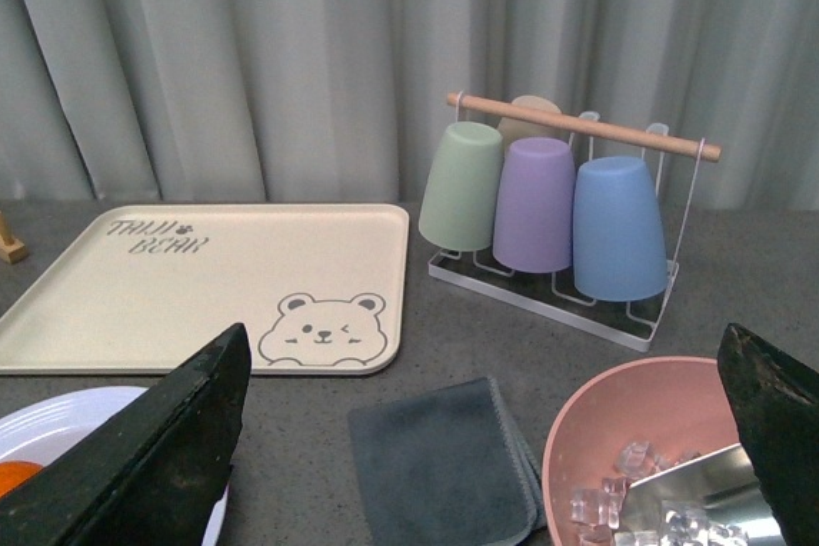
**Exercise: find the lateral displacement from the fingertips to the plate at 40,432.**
left by 289 mm

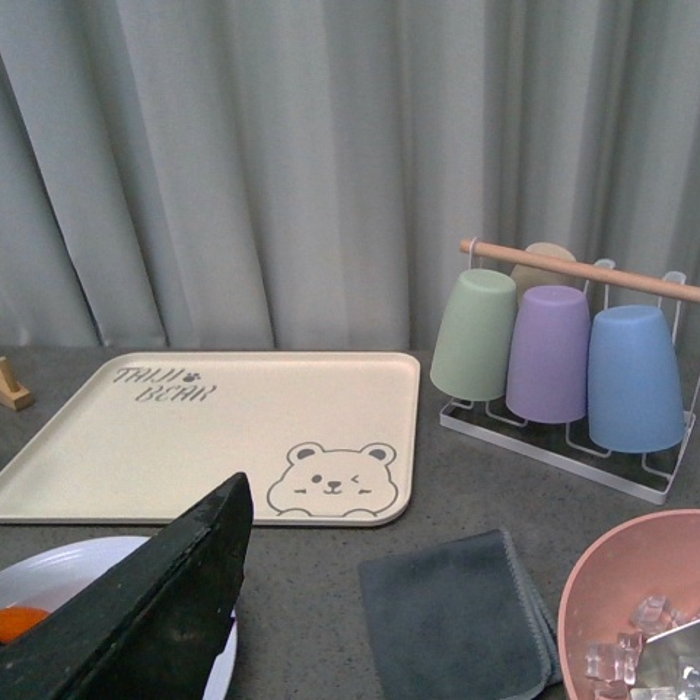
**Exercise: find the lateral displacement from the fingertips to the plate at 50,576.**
left by 284 mm

